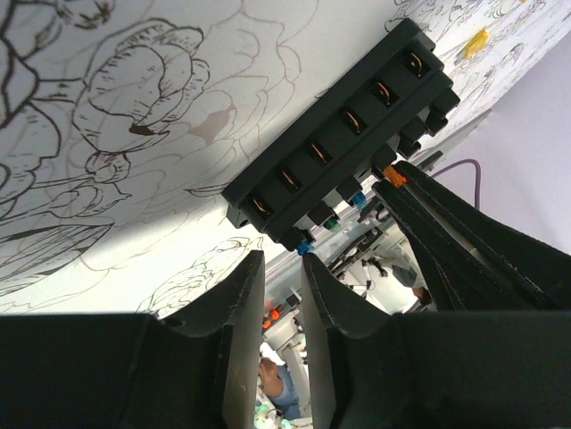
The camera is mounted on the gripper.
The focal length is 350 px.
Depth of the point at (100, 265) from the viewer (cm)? 11.5
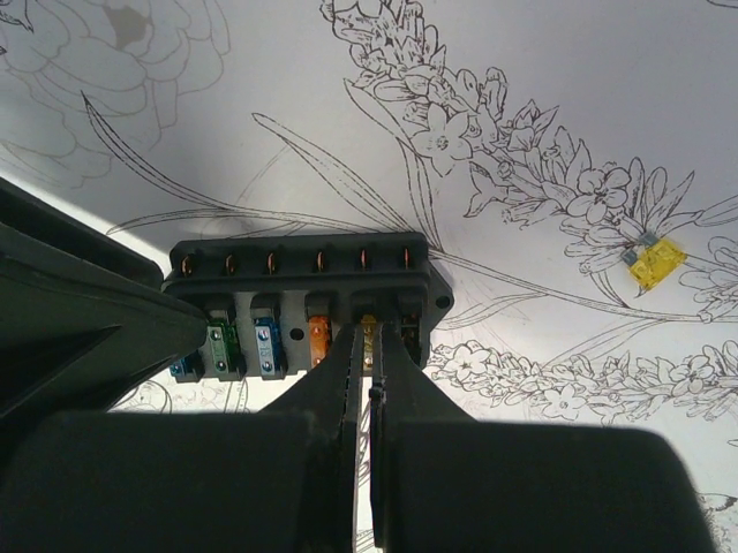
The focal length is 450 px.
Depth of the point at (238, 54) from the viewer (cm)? 14.3
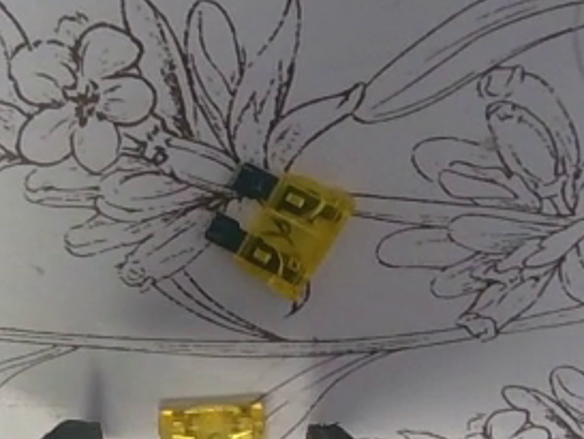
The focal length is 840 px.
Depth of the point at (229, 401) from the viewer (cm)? 14.8
